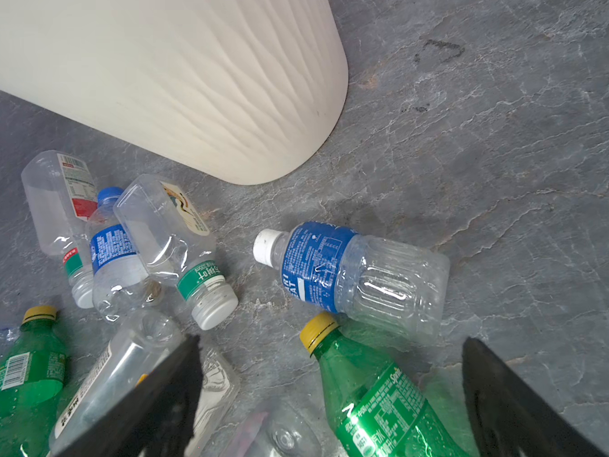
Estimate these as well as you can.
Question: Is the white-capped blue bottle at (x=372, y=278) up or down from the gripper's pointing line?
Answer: down

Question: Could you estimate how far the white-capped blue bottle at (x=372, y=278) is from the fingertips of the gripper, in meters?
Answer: 0.12 m

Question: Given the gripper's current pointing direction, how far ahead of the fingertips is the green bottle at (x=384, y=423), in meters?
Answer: 0.04 m

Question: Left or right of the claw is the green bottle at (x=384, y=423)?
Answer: right

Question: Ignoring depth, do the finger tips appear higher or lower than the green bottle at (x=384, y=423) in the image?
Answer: higher

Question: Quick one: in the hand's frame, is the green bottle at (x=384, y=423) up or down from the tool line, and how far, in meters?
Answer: down 0.12 m

